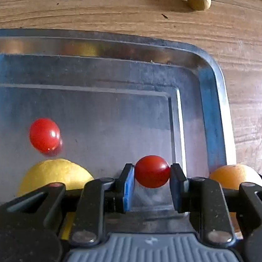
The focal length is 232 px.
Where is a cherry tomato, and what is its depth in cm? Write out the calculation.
Location: (152, 171)
Opposite edges: (152, 155), (152, 188)
Apparent size = 188 - 155 = 33 px
Actual size ≈ 2.1 cm
Depth = focal length · actual size / apparent size = 232 · 2.1 / 33 = 14.8 cm
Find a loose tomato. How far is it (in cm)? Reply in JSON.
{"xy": [45, 134], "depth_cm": 15.4}
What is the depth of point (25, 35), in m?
0.178
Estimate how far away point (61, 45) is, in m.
0.190
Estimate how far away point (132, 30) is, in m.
0.227
